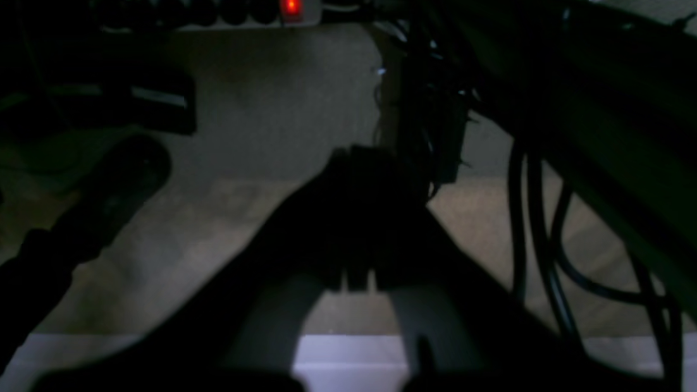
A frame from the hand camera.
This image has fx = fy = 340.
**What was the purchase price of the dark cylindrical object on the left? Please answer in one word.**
Unknown

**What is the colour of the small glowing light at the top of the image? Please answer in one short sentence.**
The small glowing light is red.

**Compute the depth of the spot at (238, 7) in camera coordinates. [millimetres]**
467

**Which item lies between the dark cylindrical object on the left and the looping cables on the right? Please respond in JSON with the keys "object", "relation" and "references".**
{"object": "blurred dark gripper", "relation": "between", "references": ["dark cylindrical object on the left", "looping cables on the right"]}

